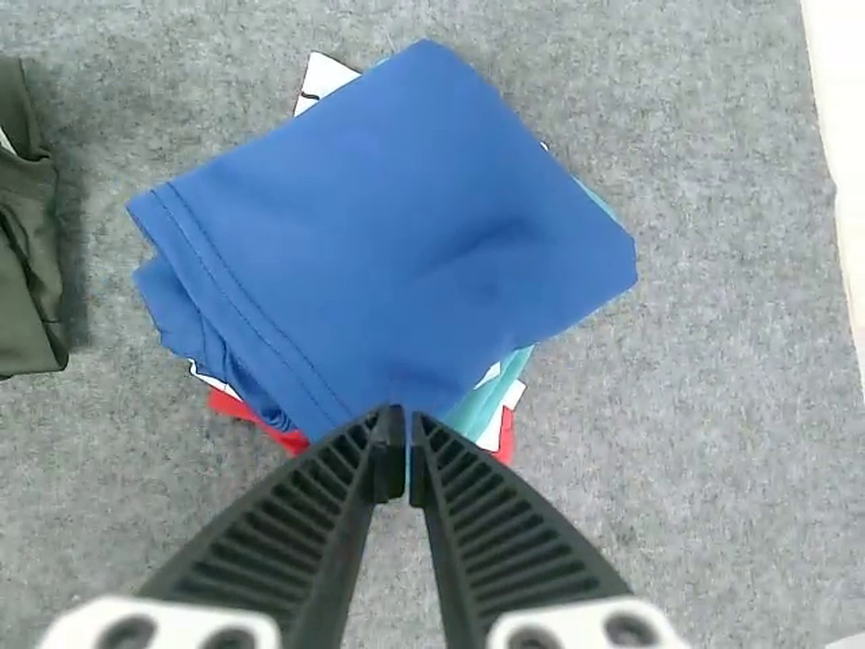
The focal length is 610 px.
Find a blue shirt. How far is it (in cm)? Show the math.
Location: (393, 258)
Endpoints: (191, 362), (555, 161)
Size in pixels = sqrt((555 - 191)**2 + (362 - 161)**2) = 416 px
Physical size ~ 17.2 cm
Depth = focal length * physical size / size in pixels = 610 * 17.2 / 416 = 25.2 cm
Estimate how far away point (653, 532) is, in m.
0.360
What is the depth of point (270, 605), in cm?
8.0
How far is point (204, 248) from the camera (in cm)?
23.4
